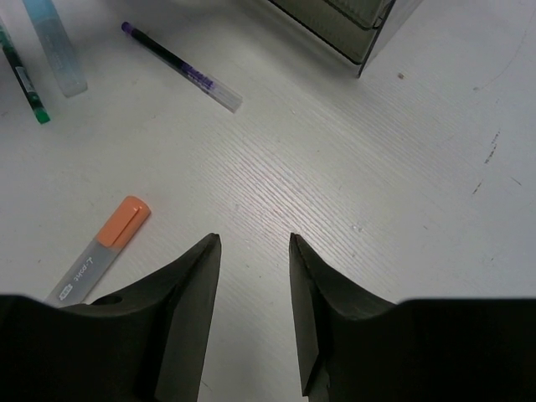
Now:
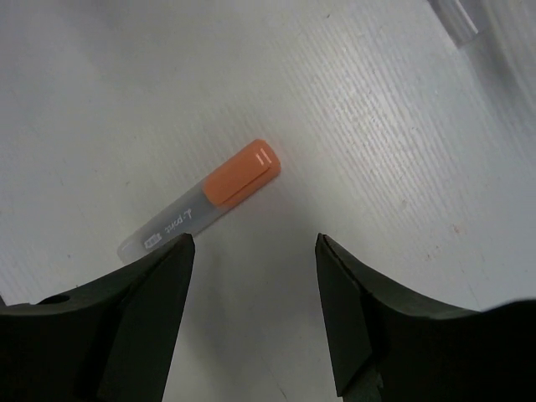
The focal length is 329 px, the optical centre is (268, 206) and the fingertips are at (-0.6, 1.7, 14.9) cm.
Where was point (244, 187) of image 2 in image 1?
[125, 228]
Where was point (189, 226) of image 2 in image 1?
[93, 272]
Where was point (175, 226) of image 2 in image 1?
[82, 273]
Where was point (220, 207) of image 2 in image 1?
[113, 248]
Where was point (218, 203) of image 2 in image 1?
[110, 245]
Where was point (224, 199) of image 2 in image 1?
[114, 240]
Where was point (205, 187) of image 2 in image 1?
[99, 237]
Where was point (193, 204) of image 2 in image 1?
[92, 253]
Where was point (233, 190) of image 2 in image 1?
[119, 232]
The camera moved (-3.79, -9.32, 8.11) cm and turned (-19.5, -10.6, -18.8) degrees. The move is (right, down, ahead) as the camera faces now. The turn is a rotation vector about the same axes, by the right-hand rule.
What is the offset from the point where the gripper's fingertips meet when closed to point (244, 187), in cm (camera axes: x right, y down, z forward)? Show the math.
Same point in image 1: (125, 228)
Lens distortion: small
Corrected for the turn = (125, 228) rotated by (19.5, 10.6, 18.8) degrees = (205, 79)
Disparity in y = 79 - 187 = -108 px
Pixels from centre = 79 - 206 = -127 px
Depth = (focal length * move down - pixels from centre * move ahead) / disparity = (329 * (-9.32) - (-127) * 8.11) / (-108) = (-3066.28 - (-1029.97)) / (-108) = -2036.31 / (-108) = 18.9 cm
Right of the camera = (x - centre x) * depth / focal length = (244 - 268) * 18.9 / 329 = -1.4 cm
Down from the camera = (y - centre y) * depth / focal length = (187 - 206) * 18.9 / 329 = -1.1 cm
From the fingertips = (right, down, depth) - fingertips = (-1.4, -1.1, 18.9) - (-0.6, 1.7, 14.9) = (-0.8, -2.8, 4.0) cm
If I closed now, would that point be between the fingertips? no
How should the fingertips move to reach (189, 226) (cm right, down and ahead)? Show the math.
Same point in image 1: (93, 272)
Lens distortion: small
Corrected for the turn = (93, 272) rotated by (19.5, 10.6, 18.8) degrees = (169, 113)
Disparity in y = 113 - 226 = -113 px
Pixels from centre = 113 - 206 = -93 px
Depth = (focal length * move down - pixels from centre * move ahead) / disparity = (329 * (-9.32) - (-93) * 8.11) / (-113) = (-3066.28 - (-754.23)) / (-113) = -2312.05 / (-113) = 20.5 cm
Right of the camera = (x - centre x) * depth / focal length = (189 - 268) * 20.5 / 329 = -4.9 cm
Down from the camera = (y - centre y) * depth / focal length = (226 - 206) * 20.5 / 329 = 1.2 cm
From the fingertips = (right, down, depth) - fingertips = (-4.9, 1.2, 20.5) - (-0.6, 1.7, 14.9) = (-4.3, -0.5, 5.6) cm
If I closed now, would that point be between the fingertips? no
